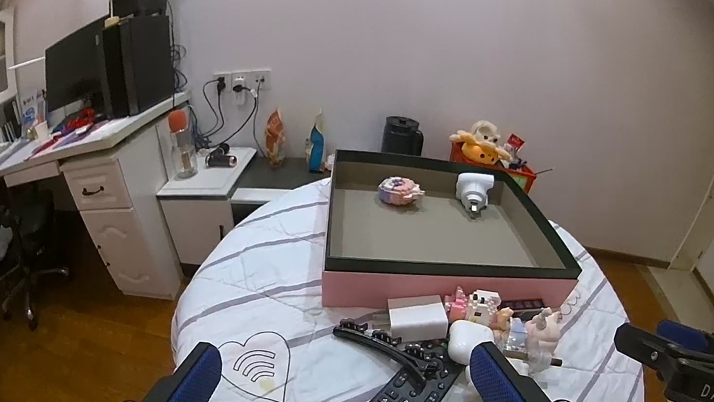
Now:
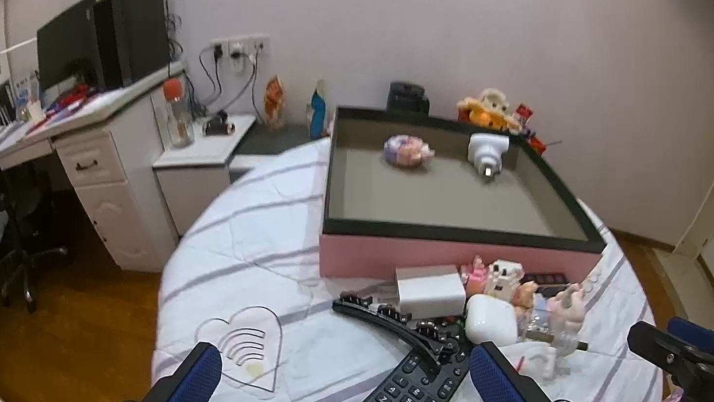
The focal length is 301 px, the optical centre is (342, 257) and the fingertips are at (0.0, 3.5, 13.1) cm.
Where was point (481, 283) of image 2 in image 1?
[462, 310]
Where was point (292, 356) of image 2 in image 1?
[299, 374]
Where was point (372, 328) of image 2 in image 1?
[367, 350]
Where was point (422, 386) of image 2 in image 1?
[410, 398]
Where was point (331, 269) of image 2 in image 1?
[332, 300]
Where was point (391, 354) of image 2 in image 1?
[384, 371]
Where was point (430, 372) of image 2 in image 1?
[417, 386]
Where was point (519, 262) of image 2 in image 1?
[496, 291]
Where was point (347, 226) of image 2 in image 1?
[346, 264]
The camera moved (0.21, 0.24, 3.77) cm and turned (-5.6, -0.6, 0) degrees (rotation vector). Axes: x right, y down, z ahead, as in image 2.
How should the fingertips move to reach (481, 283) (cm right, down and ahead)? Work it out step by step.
In image 1: (462, 310)
Lens distortion: too large to triangulate
Depth by eye ≈ 21.6 cm
Right of the camera ≈ 10.8 cm
Down from the camera ≈ 2.0 cm
Offset = (right, down, depth) - fingertips = (10.8, 2.0, 21.6) - (0.0, 3.5, 13.1) = (10.8, -1.5, 8.5) cm
Is that point where the fingertips would close? no
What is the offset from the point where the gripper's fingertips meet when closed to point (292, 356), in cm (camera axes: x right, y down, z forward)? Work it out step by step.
In image 1: (299, 374)
Lens distortion: too large to triangulate
Depth by eye ≈ 19.4 cm
Right of the camera ≈ -3.4 cm
Down from the camera ≈ 6.7 cm
Offset = (right, down, depth) - fingertips = (-3.4, 6.7, 19.4) - (0.0, 3.5, 13.1) = (-3.4, 3.2, 6.3) cm
Is that point where the fingertips would close? no
